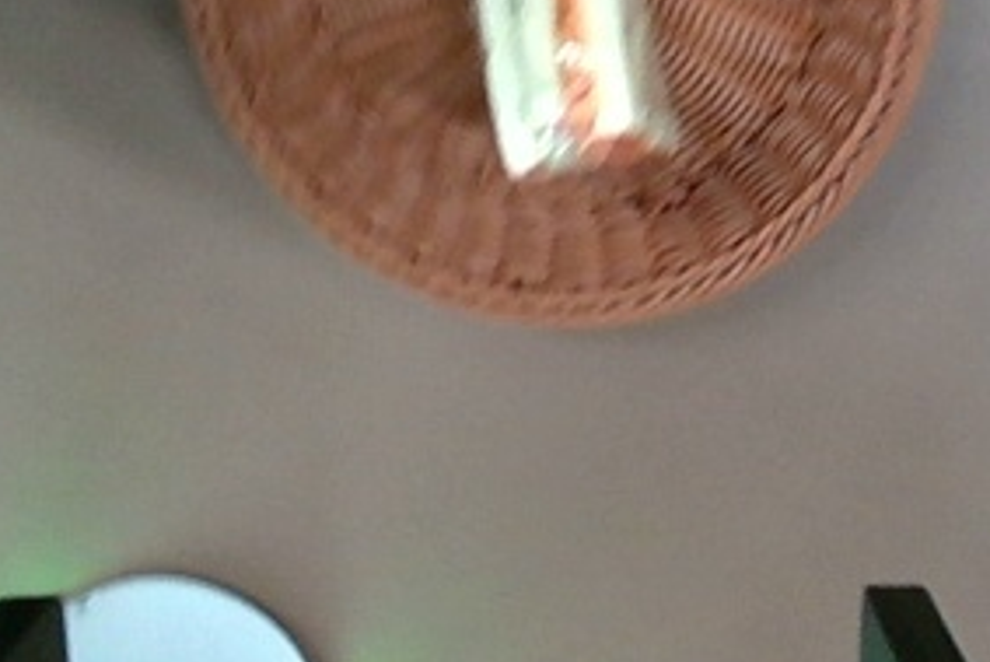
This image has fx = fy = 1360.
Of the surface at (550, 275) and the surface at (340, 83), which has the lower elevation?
the surface at (340, 83)
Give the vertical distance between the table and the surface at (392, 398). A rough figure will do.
0.00m
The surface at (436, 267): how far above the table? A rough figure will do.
0.05m
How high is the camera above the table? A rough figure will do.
0.57m
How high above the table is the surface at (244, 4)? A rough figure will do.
0.04m
